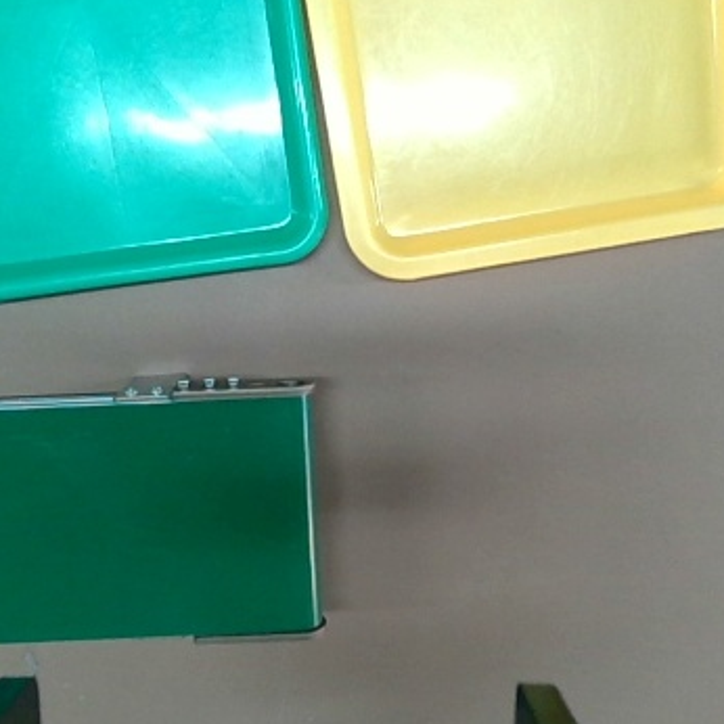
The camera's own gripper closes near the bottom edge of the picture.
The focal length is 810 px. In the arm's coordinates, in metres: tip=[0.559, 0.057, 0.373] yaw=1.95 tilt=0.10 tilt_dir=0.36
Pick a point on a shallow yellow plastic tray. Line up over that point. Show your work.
Shallow yellow plastic tray: pixel (553, 76)
Going straight down, the gripper lands at: (316, 379)
Error right in the picture ≈ 0.147 m
Error up in the picture ≈ 0.186 m
Picture right, in the arm's axes = (cos(yaw), sin(yaw)) = (cos(1.95), sin(1.95)) = (-0.370, 0.929)
Picture up, in the arm's axes = (-sin(yaw), cos(yaw)) = (-0.929, -0.370)
Move = error right × picture right + error up × picture up = 0.147 × (-0.370, 0.929) + 0.186 × (-0.929, -0.370) = (-0.227, 0.068) m
Goal = tip + move = (0.559, 0.057) + (-0.227, 0.068) = (0.332, 0.125) m
Distance to move = √((-0.227)² + 0.068²) = 0.237 m
Lined up before moving (within 0.02 m)? 0.237 ≥ 0.02, so no
